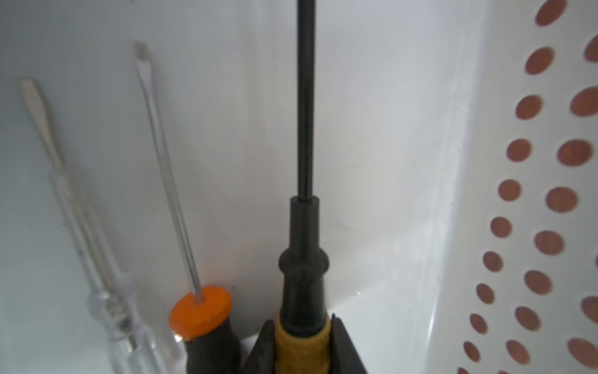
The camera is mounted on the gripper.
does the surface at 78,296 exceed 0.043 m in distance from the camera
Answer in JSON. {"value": true}
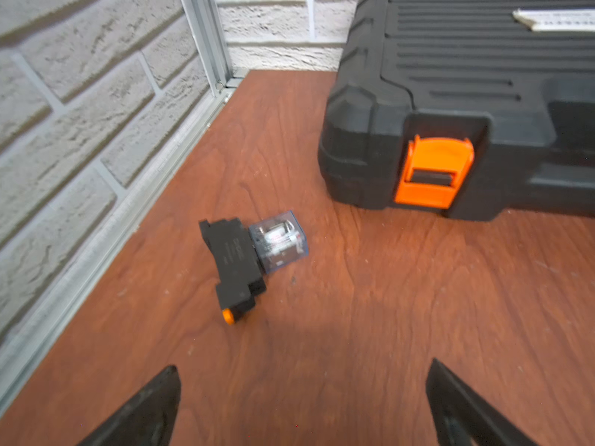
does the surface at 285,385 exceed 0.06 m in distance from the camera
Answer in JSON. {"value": true}
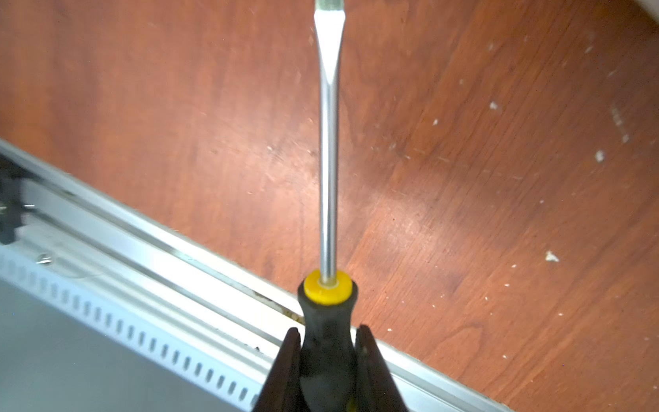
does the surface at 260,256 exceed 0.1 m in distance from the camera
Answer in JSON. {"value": true}
